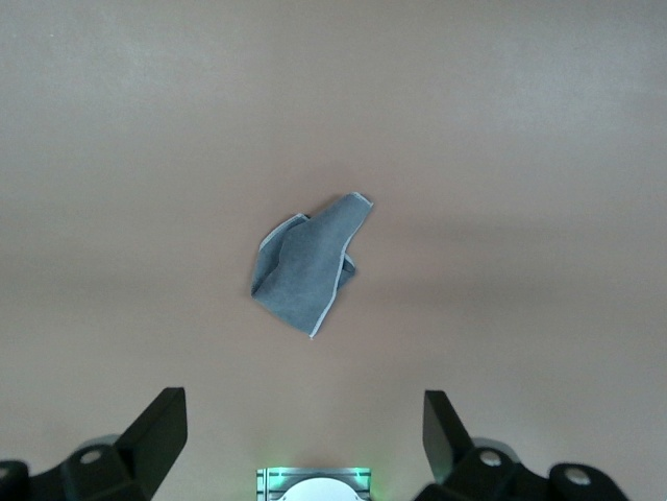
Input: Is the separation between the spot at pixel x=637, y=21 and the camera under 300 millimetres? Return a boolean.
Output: False
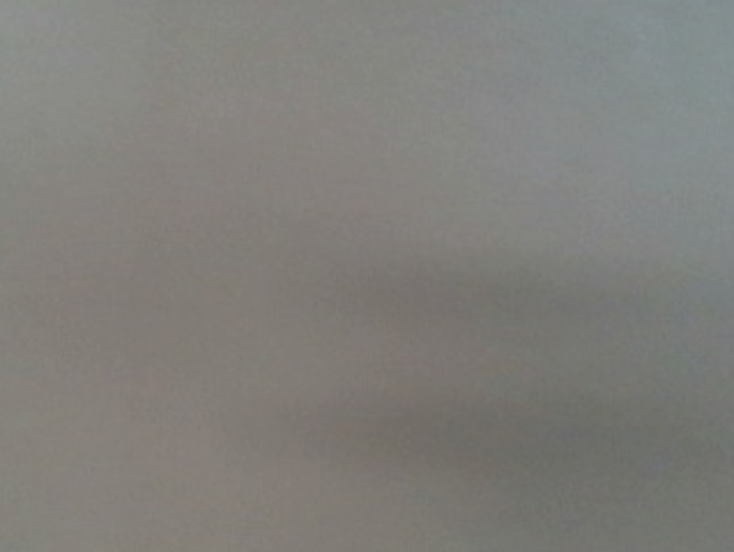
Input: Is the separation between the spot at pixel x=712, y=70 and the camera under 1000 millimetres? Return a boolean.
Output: True
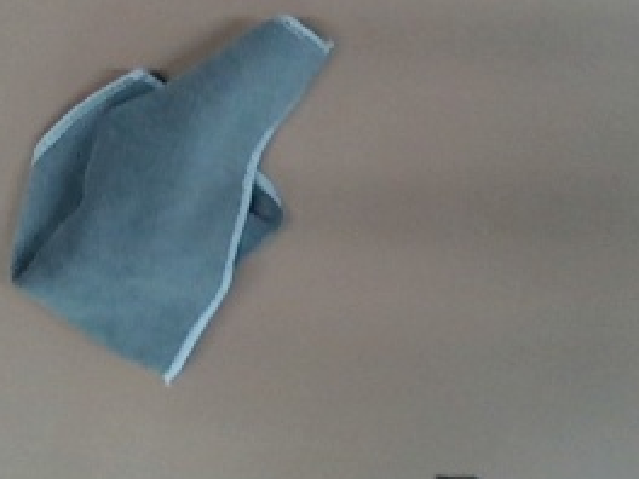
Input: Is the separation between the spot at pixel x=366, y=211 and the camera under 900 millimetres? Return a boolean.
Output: True
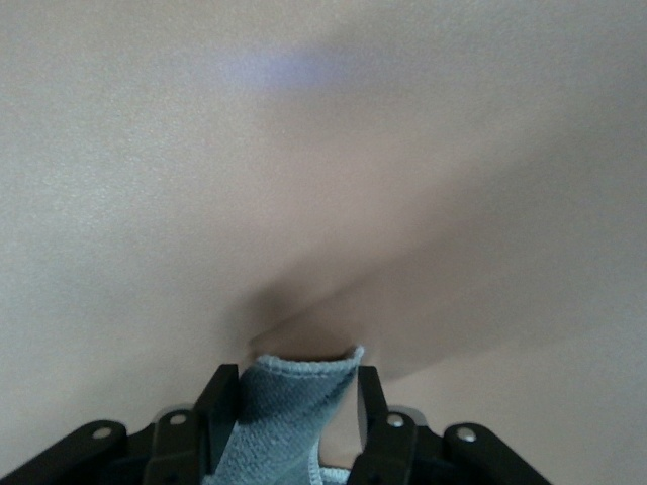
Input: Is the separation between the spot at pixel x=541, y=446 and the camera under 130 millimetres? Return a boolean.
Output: False
